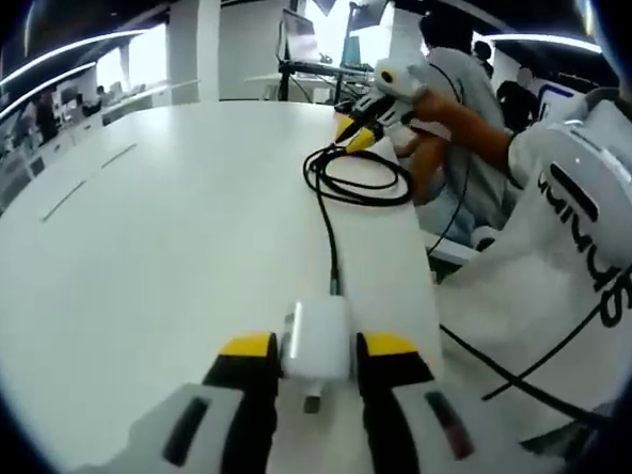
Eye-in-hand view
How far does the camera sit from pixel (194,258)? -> 6.7 in.
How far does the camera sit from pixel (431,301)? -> 6.4 in.
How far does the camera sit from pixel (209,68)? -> 123.8 in.
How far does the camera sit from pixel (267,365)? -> 3.1 in.
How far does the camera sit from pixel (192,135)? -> 15.4 in.
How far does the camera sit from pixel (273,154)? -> 12.9 in.
